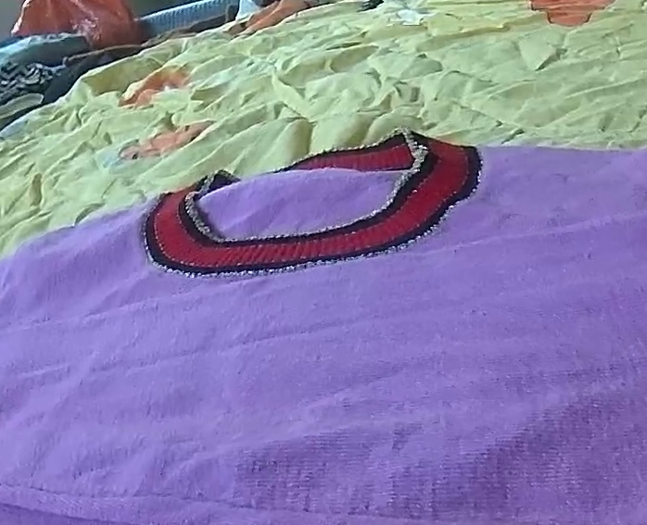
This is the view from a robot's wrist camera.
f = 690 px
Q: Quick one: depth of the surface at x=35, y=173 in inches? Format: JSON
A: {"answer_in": 21.3}
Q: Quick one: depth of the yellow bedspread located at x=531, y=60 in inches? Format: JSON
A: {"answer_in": 18.0}
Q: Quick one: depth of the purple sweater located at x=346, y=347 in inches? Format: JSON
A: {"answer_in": 8.8}
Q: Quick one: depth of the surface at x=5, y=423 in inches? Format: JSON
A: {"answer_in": 9.7}
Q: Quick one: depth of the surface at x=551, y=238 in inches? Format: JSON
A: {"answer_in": 9.5}
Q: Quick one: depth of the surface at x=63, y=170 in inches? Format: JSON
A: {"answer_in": 21.0}
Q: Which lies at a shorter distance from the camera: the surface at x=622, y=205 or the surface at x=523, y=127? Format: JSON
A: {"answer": "surface at x=622, y=205"}
